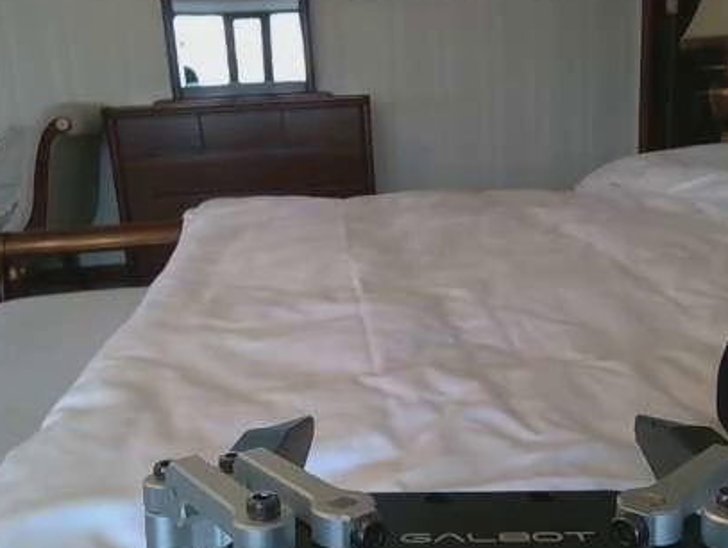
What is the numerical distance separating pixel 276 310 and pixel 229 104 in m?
2.496

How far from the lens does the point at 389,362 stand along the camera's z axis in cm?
65.0

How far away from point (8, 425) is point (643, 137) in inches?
140.59

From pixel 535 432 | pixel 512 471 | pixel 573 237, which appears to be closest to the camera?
pixel 512 471

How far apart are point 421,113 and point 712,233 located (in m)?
2.768

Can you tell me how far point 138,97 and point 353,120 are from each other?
1115 mm

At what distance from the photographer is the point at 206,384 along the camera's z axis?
648mm

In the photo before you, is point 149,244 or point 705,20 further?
point 705,20

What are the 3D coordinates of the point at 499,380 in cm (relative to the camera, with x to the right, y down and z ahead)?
(11.8, 9.2, 60.5)

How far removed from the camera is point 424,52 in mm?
3666

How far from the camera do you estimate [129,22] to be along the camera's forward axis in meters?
3.491

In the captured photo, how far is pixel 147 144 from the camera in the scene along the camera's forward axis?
10.423 ft

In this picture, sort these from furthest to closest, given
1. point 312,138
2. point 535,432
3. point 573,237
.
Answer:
1. point 312,138
2. point 573,237
3. point 535,432

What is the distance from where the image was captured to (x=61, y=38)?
11.420 feet

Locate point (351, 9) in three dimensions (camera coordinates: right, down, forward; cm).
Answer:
(-5.8, -133.3, 358.0)

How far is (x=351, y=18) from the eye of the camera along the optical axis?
3.589m

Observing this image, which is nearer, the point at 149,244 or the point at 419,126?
the point at 149,244

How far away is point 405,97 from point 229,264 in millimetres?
2758

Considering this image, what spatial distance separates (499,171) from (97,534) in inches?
141.60

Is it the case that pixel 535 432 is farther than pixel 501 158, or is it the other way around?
pixel 501 158

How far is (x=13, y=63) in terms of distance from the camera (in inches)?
137.42

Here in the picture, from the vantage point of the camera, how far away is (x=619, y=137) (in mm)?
3874

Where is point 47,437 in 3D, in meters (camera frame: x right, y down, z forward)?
(-0.242, 0.126, 0.571)
